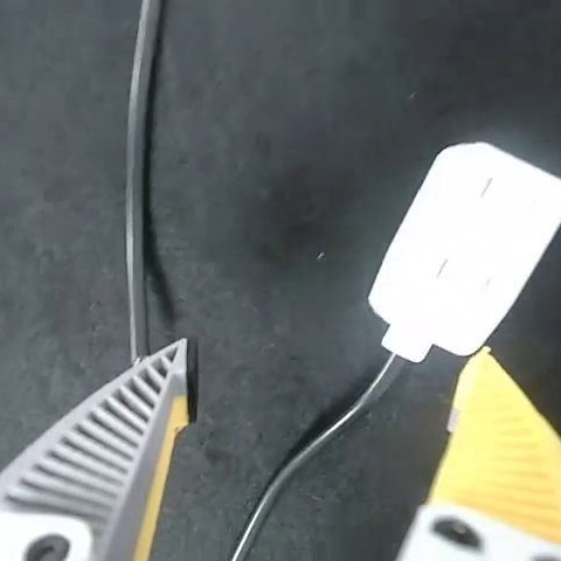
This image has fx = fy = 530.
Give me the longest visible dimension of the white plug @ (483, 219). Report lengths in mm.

About 58 mm

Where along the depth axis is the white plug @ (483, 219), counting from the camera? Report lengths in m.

About 0.130 m

